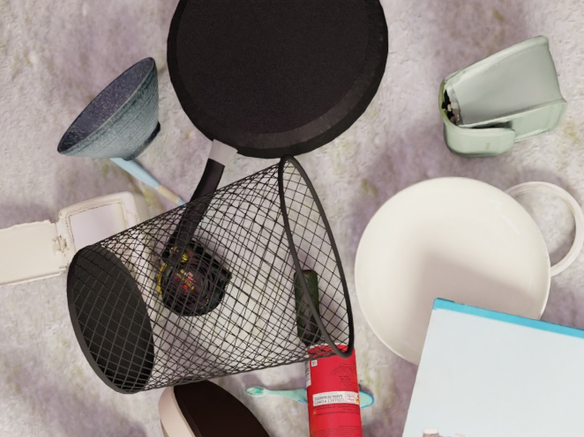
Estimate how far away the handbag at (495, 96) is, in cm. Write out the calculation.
Edges: (443, 127), (558, 78)
Actual span across the view ~ 11.0 cm
Span in pixels = sqrt((558 - 443)**2 + (127 - 78)**2) = 125 px
Focal length ~ 810 px
Depth = focal length * actual span / span in pixels = 810 * 11.0 / 125 = 71.3 cm
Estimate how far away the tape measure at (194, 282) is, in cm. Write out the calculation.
Edges: (166, 307), (216, 259)
Actual span across the view ~ 7.2 cm
Span in pixels = sqrt((216 - 166)**2 + (307 - 259)**2) = 69 px
Depth = focal length * actual span / span in pixels = 810 * 7.2 / 69 = 84.5 cm
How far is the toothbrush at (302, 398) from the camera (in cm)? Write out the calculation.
Edges: (247, 394), (374, 398)
Actual span across the view ~ 12.9 cm
Span in pixels = sqrt((374 - 247)**2 + (398 - 394)**2) = 127 px
Depth = focal length * actual span / span in pixels = 810 * 12.9 / 127 = 82.3 cm
